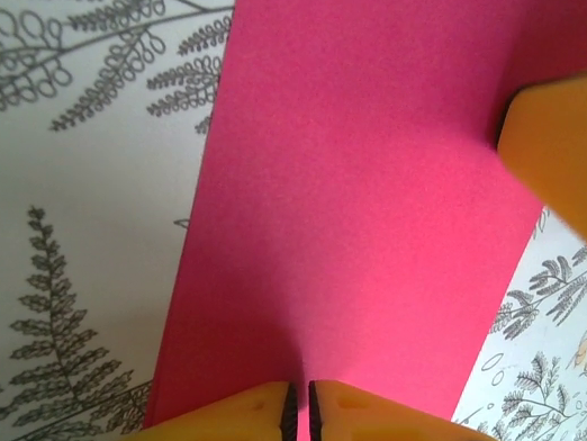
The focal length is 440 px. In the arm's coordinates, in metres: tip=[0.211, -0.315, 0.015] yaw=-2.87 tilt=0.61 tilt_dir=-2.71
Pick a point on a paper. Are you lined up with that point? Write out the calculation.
Paper: at (357, 192)
Where the gripper would land if it went straight down: (296, 393)
Error right in the image ≈ 0.013 m
Error up in the image ≈ 0.043 m
Image right, in the arm's axes = (cos(yaw), sin(yaw)) = (cos(-2.87), sin(-2.87)) = (-0.963, -0.268)
Image up, in the arm's axes = (-sin(yaw), cos(yaw)) = (0.268, -0.963)
Move = error right · image right + error up · image up = 0.013 · (-0.963, -0.268) + 0.043 · (0.268, -0.963) = (-0.001, -0.045) m
Target = tip + move = (0.211, -0.315) + (-0.001, -0.045) = (0.210, -0.360) m
Length of the move = √((-0.001)² + (-0.045)²) = 0.045 m
Lined up (within 0.02 m)? 0.045 ≥ 0.02, so no
